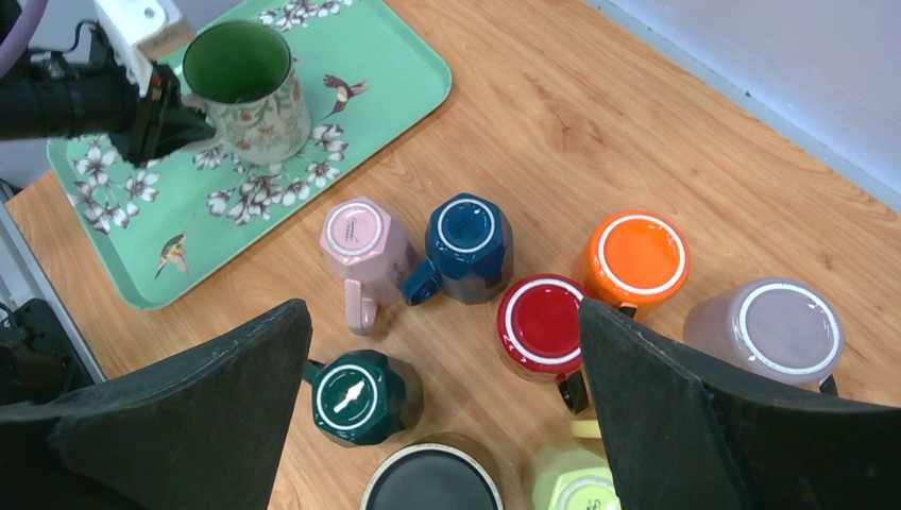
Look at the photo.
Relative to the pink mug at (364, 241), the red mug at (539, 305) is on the right in the image.
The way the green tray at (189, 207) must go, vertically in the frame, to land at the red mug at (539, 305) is down.
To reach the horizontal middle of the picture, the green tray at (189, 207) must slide right.
